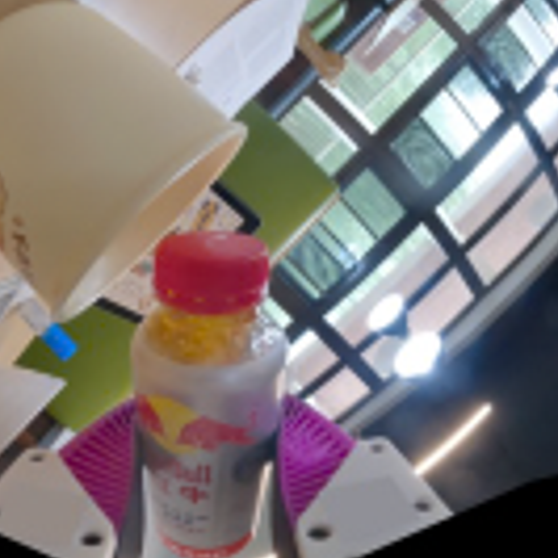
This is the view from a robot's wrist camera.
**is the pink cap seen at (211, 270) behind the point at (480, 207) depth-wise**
no

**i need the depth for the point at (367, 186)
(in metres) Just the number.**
2.837

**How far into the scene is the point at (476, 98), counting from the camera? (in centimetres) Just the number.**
254.1

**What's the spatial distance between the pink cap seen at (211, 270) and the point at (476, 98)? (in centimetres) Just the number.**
339.2

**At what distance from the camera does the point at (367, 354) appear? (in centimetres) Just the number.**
320.1

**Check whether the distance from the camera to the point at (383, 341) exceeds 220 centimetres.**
yes

